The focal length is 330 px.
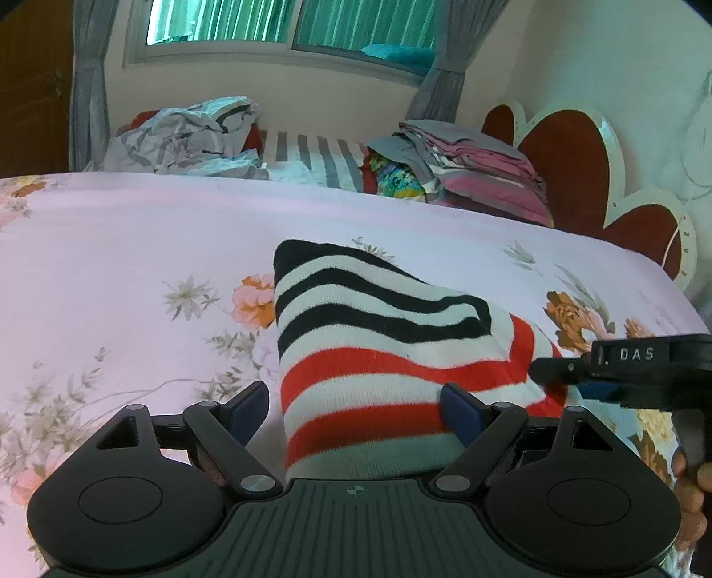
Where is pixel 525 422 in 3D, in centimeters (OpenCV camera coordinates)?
(5.0, 3.4, 8.6)

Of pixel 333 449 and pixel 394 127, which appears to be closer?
pixel 333 449

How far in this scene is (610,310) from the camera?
0.391 metres

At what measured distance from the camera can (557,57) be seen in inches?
42.19

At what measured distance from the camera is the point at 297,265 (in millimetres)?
230

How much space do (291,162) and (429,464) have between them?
1.283 m

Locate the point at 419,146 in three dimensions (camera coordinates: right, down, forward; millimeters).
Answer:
(216, -559, 1033)

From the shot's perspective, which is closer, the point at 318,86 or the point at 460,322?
the point at 460,322

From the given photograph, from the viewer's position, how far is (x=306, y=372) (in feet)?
0.525

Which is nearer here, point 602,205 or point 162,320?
point 162,320

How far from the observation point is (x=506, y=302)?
1.125 feet

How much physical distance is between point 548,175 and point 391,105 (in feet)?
2.922

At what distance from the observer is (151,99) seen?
3.953ft

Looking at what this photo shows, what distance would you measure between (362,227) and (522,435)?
0.326 meters

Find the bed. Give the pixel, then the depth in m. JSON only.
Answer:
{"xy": [134, 249], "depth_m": 0.266}

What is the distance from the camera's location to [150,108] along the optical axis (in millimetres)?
1233

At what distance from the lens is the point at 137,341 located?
207 millimetres

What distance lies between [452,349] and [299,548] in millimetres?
177
